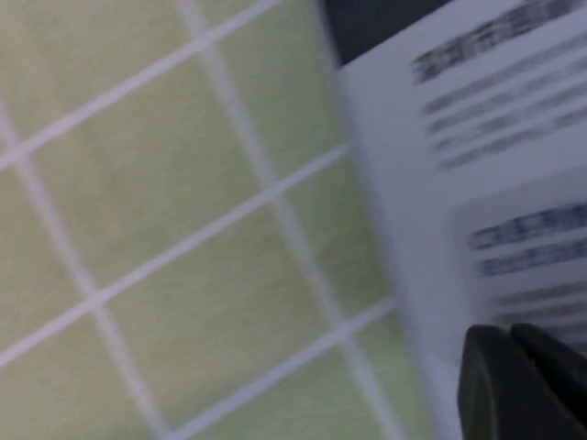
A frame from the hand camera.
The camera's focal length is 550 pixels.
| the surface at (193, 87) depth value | 0.150 m |
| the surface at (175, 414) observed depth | 0.151 m |
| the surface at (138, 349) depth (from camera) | 0.150 m |
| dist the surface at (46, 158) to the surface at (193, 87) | 0.043 m |
